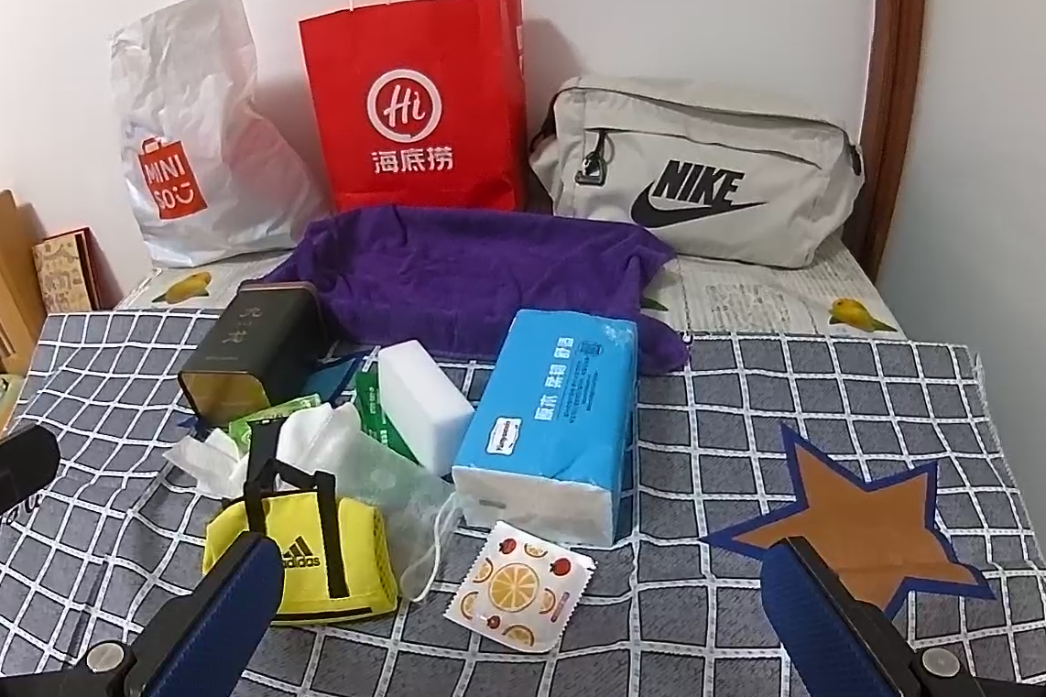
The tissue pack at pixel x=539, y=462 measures 9cm across.
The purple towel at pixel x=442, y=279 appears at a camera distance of 55cm.
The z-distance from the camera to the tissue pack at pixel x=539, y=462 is 30cm.
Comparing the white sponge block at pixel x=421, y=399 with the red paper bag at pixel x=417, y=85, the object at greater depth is the red paper bag.
